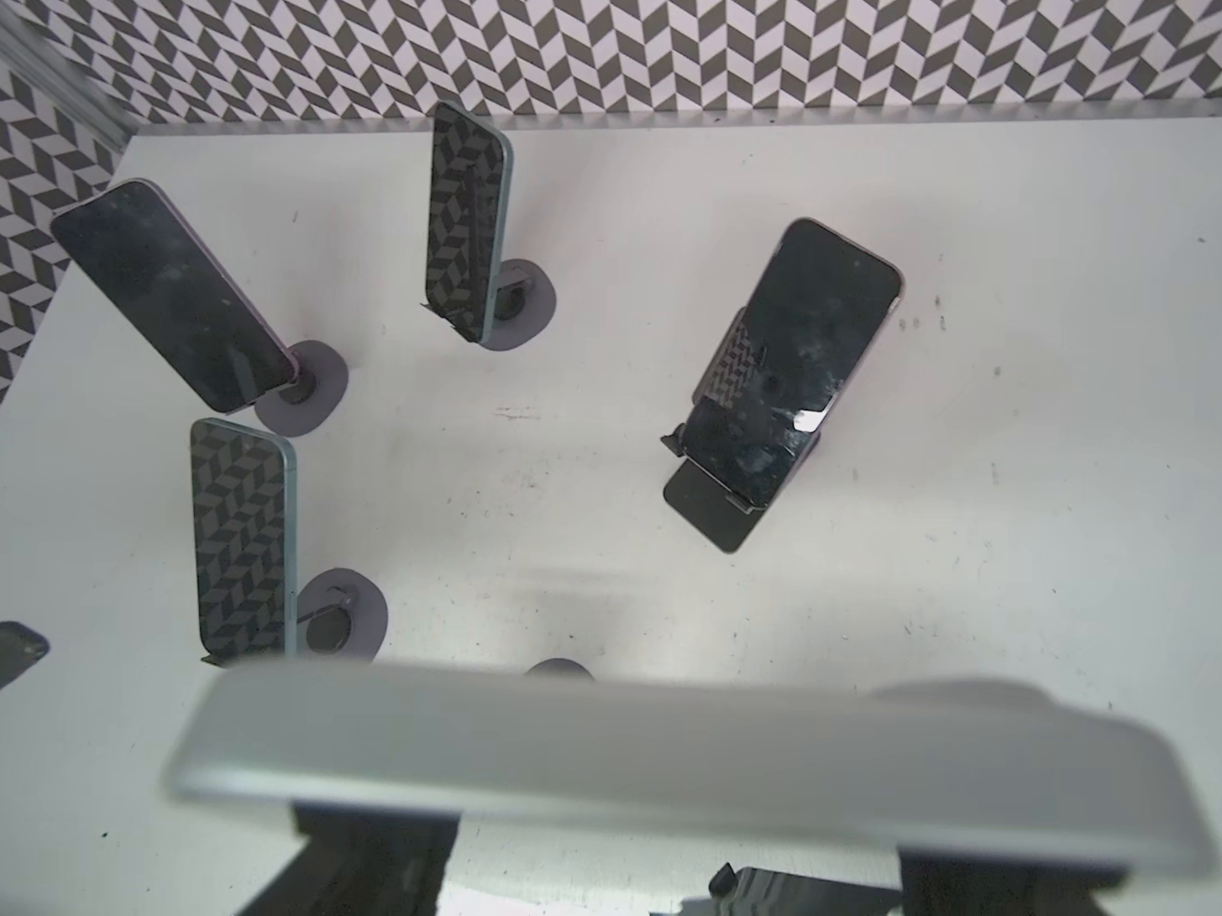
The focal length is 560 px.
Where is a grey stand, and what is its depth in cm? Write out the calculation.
Location: (521, 277)
Opposite edges: (511, 348), (534, 263)
Apparent size = sqrt((534 - 511)^2 + (348 - 263)^2) = 88 px
Real size ≈ 8.1 cm
Distance = focal length * real size / apparent size = 560 * 8.1 / 88 = 51.5 cm
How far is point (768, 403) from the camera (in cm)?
32.7
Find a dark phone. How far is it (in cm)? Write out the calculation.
Location: (829, 291)
Opposite edges: (727, 333), (837, 396)
Apparent size = sqrt((837 - 727)^2 + (396 - 333)^2) = 127 px
Real size ≈ 6.9 cm
Distance = focal length * real size / apparent size = 560 * 6.9 / 127 = 30.4 cm
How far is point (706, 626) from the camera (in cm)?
40.2
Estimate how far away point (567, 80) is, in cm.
52.8
